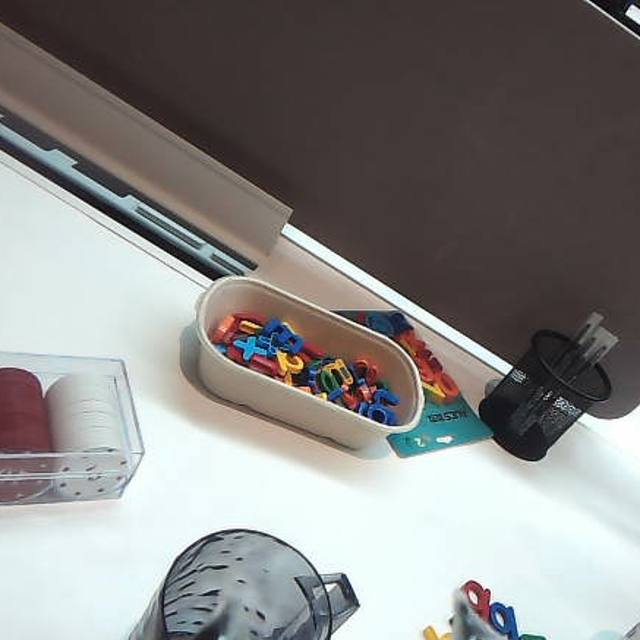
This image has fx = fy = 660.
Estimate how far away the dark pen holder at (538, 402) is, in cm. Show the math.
Actual size ≈ 10.1 cm
Opposite edges: (501, 446), (569, 367)
Size in pixels = √((569 - 501)² + (446 - 367)²) = 104 px
Depth = focal length × actual size / size in pixels = 660 × 10.1 / 104 = 64.1 cm
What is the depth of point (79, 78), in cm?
62.5
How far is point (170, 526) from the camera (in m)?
0.402
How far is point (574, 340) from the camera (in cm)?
66.4
